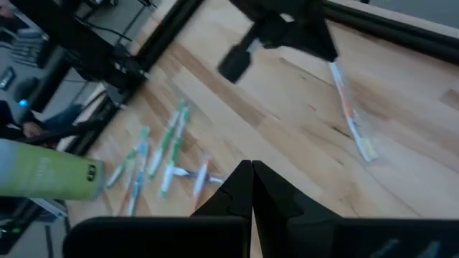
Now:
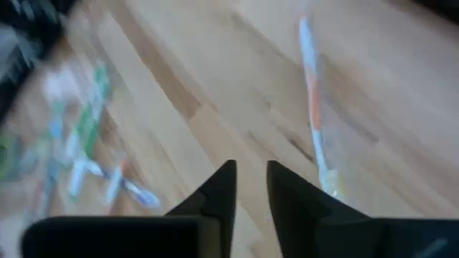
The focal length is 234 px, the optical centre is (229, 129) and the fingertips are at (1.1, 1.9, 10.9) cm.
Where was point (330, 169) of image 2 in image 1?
[362, 138]
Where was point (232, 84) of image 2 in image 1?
[287, 101]
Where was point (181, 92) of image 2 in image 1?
[249, 110]
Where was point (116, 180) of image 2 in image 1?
[202, 176]
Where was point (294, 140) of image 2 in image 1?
[335, 127]
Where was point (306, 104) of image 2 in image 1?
[340, 105]
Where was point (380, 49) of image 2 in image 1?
[381, 69]
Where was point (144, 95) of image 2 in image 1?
[218, 116]
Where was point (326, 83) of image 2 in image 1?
[351, 91]
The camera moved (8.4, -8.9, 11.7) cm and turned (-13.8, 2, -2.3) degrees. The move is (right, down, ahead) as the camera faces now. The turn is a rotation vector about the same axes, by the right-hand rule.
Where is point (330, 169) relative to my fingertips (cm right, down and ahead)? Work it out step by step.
In image 1: (362, 138)
Lens distortion: small
Corrected for the turn = (362, 138) rotated by (13.8, -2, 2.3) degrees = (354, 87)
Shift in y = 87 - 169 = -82 px
Pixels from centre = 87 - 129 = -42 px
Depth = (focal length * move down - pixels from centre * move ahead) / shift = (234 * (-8.9) - (-42) * 11.7) / (-82) = (-2082.6 - (-491.4)) / (-82) = -1591.2 / (-82) = 19.4 cm
Right of the camera = (x - centre x) * depth / focal length = (330 - 229) * 19.4 / 234 = 8.4 cm
Down from the camera = (y - centre y) * depth / focal length = (169 - 129) * 19.4 / 234 = 3.3 cm
Offset = (right, down, depth) - fingertips = (8.4, 3.3, 19.4) - (1.1, 1.9, 10.9) = (7.3, 1.4, 8.5) cm
Between the fingers? no
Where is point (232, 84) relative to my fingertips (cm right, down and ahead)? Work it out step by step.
In image 1: (287, 101)
Lens distortion: small
Corrected for the turn = (287, 101) rotated by (13.8, -2, 2.3) degrees = (284, 44)
Shift in x = 284 - 232 = 52 px
Pixels from centre = 284 - 229 = 55 px
Depth = (focal length * move right - pixels from centre * move ahead) / shift = (234 * 8.4 - 55 * 11.7) / 52 = (1965.6 - 643.5) / 52 = 1322.1 / 52 = 25.4 cm
Right of the camera = (x - centre x) * depth / focal length = (232 - 229) * 25.4 / 234 = 0.3 cm
Down from the camera = (y - centre y) * depth / focal length = (84 - 129) * 25.4 / 234 = -4.9 cm
Offset = (right, down, depth) - fingertips = (0.3, -4.9, 25.4) - (1.1, 1.9, 10.9) = (-0.8, -6.8, 14.5) cm
Between the fingers? no
